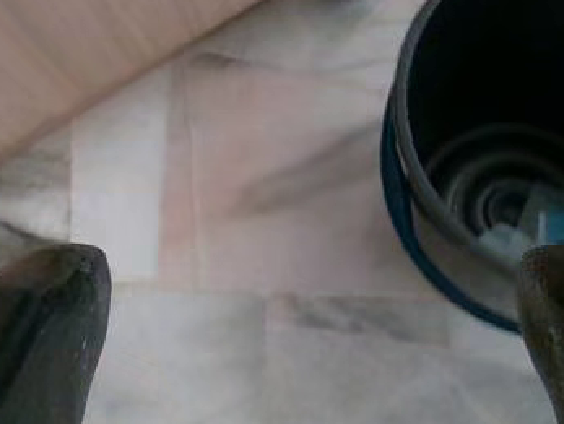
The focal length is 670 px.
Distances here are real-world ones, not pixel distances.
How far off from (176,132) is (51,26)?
23.3 cm

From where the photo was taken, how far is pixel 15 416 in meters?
0.065

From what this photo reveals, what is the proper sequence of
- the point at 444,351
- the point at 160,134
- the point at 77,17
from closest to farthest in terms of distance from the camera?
the point at 77,17, the point at 444,351, the point at 160,134

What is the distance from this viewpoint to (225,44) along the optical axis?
0.820m

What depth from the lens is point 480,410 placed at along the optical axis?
0.666 meters

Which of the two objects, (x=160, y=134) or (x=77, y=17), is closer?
(x=77, y=17)

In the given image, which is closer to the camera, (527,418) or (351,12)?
(527,418)

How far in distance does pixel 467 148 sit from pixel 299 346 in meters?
0.283

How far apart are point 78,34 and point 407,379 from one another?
0.469m

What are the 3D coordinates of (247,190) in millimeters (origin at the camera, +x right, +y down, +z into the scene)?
(-39, -23, 763)

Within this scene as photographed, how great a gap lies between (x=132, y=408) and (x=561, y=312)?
2.222 ft

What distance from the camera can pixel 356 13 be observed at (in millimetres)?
815

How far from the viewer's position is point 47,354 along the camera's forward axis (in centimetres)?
7.3

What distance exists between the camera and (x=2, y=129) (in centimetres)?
68.5

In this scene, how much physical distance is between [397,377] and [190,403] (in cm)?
21.8

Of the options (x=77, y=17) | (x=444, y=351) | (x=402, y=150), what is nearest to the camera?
(x=402, y=150)

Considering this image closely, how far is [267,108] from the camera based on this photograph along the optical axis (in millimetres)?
792

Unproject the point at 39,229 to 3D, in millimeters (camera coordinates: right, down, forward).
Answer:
(-286, 22, 778)

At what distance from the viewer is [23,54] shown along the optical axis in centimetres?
59.7

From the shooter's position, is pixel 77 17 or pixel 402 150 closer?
pixel 402 150

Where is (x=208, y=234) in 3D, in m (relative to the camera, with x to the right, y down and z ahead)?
(-0.083, 0.027, 0.753)

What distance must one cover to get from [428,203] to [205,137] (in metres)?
0.399

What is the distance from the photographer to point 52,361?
74mm
